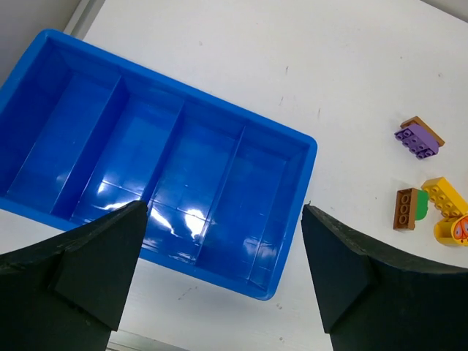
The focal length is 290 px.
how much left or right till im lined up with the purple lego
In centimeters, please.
right by 29.0 centimetres

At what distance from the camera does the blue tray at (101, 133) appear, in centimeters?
35.0 centimetres

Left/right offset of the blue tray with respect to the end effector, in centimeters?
left by 15.8 centimetres

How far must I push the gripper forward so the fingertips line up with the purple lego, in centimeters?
25.5 centimetres

